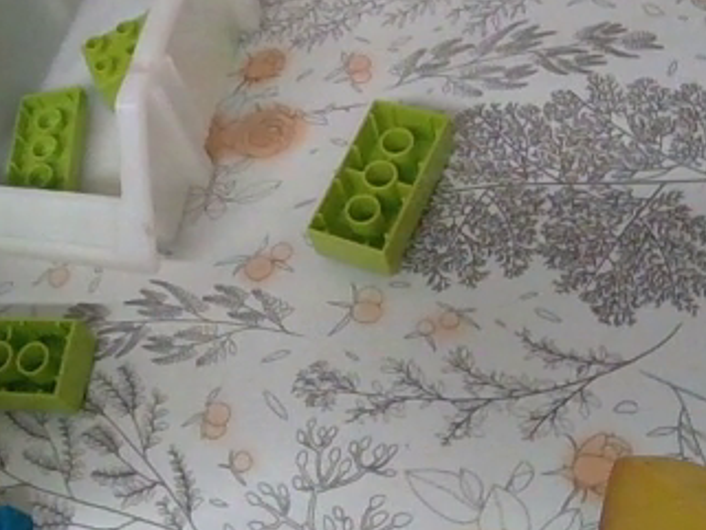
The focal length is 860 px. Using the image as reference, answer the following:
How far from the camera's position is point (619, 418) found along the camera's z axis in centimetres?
29.2

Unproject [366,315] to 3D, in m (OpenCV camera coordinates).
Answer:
(0.004, 0.018, 0.325)

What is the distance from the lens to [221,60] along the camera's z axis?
37.5 cm

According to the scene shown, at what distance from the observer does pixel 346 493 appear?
295 mm

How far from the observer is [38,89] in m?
0.405

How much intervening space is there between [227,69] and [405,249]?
12.3cm

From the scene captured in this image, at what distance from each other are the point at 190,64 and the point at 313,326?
0.117 m

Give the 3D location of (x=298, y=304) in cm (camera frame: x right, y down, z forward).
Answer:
(-2.2, 1.5, 33.1)

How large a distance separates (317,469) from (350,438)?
0.050 feet

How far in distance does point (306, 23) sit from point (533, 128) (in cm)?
12.2

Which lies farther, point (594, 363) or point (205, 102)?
point (205, 102)

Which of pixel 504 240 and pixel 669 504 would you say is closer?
pixel 669 504

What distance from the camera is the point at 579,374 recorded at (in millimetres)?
301

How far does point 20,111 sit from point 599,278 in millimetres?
261

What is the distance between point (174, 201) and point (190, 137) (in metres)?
0.029

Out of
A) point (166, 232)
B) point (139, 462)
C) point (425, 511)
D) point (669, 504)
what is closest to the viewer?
point (669, 504)

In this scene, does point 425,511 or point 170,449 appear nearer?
point 425,511

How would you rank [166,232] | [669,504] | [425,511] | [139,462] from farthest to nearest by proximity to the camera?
1. [166,232]
2. [139,462]
3. [425,511]
4. [669,504]

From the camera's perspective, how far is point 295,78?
1.266 feet

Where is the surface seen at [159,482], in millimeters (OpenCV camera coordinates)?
(-69, 77, 307)

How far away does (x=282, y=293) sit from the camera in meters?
0.335

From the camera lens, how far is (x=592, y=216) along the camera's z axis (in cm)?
32.7

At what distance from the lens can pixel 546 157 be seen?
342 mm
